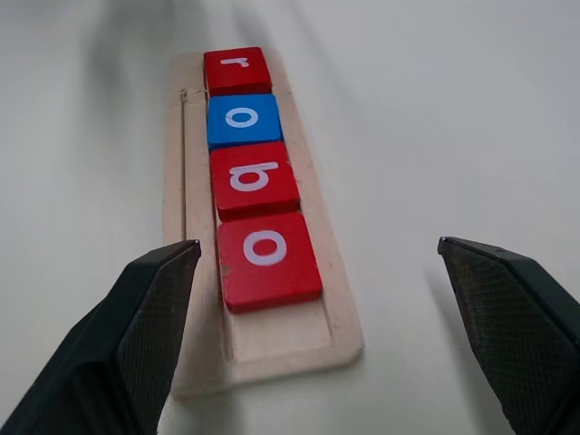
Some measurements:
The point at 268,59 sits 0.19 metres from the camera.
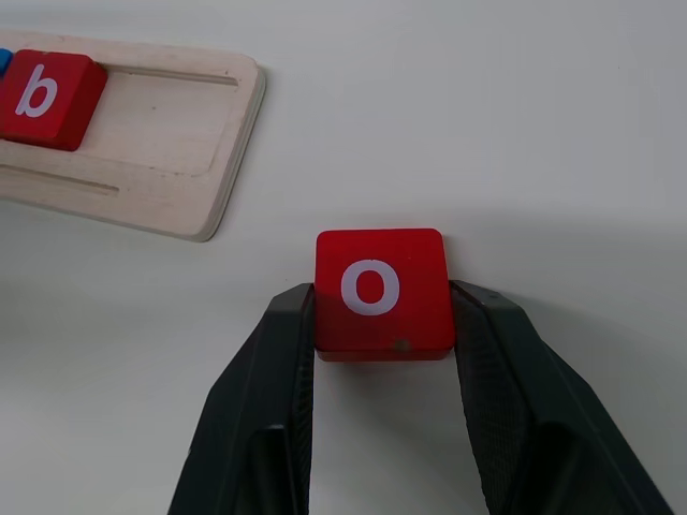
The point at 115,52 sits 0.14 metres from the camera.
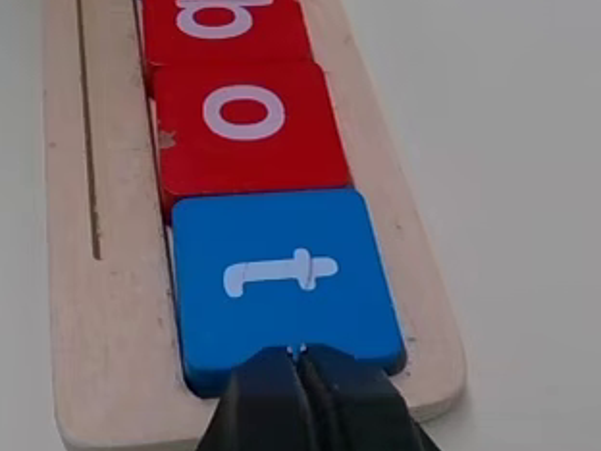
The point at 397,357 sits 0.11 metres from the camera.
